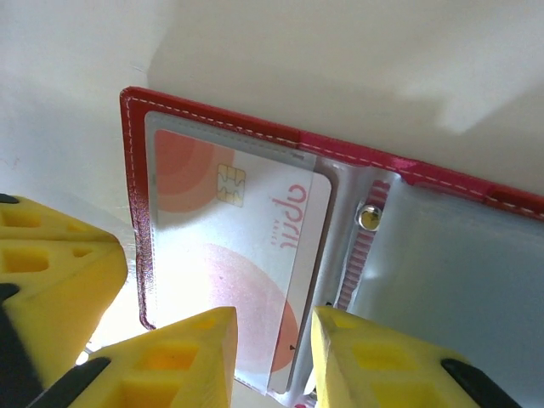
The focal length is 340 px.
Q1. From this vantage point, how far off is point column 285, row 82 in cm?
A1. 8.1 centimetres.

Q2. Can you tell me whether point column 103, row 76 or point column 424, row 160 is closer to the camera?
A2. Point column 424, row 160.

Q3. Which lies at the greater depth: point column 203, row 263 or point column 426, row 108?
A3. Point column 203, row 263.

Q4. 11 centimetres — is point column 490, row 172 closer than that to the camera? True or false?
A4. True.

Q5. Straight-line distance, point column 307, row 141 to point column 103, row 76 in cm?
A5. 7.4 centimetres.

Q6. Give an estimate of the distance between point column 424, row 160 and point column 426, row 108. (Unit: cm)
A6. 1.1 centimetres.

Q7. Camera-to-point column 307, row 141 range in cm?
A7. 8.2 centimetres.

